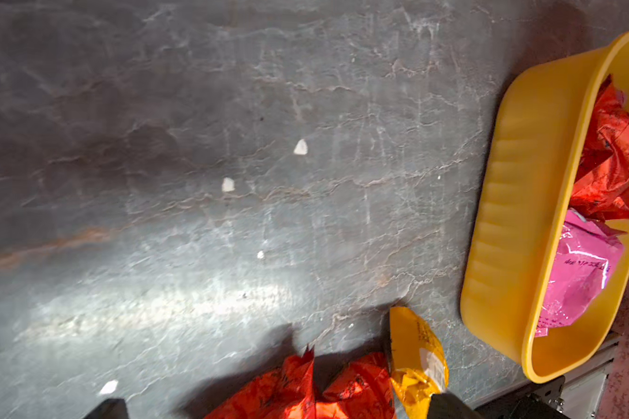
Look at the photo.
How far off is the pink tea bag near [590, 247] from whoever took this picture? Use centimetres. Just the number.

22

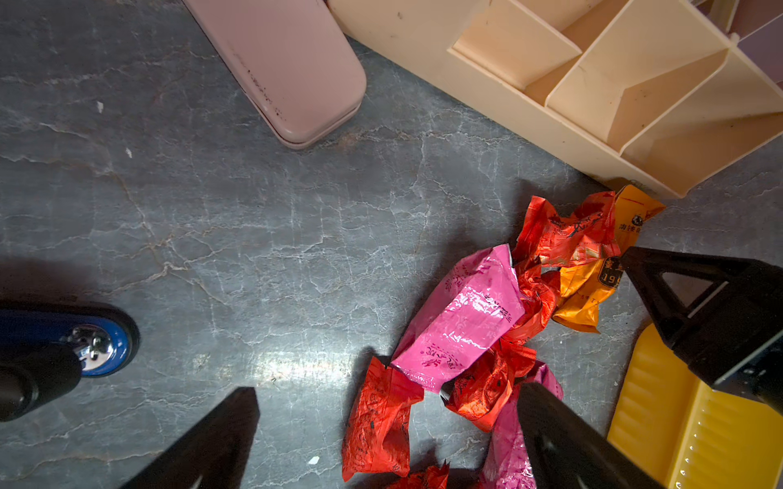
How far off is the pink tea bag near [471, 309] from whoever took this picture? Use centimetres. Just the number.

20

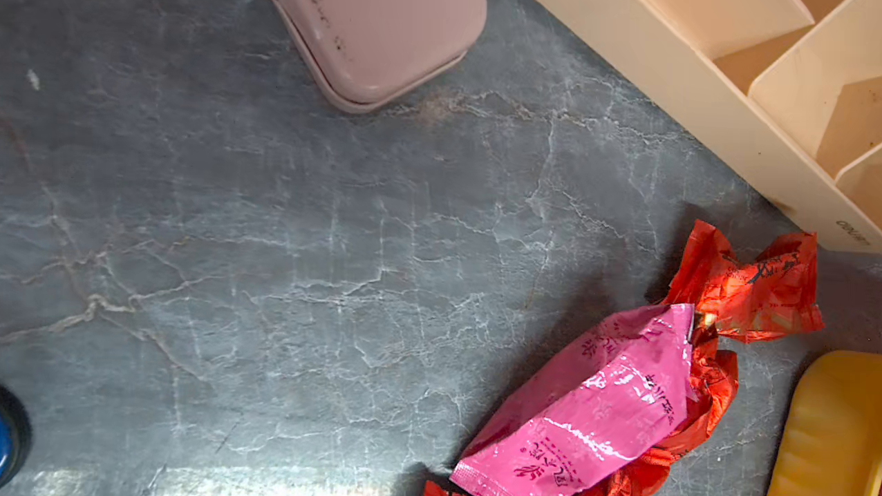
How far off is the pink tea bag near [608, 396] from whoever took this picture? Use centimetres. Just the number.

21

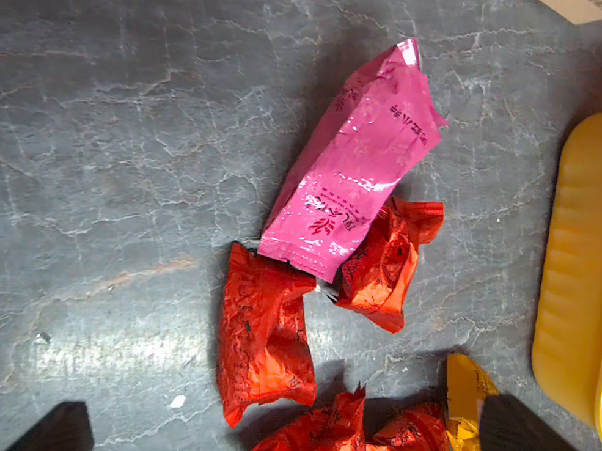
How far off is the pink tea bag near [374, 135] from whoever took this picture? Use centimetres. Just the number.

21

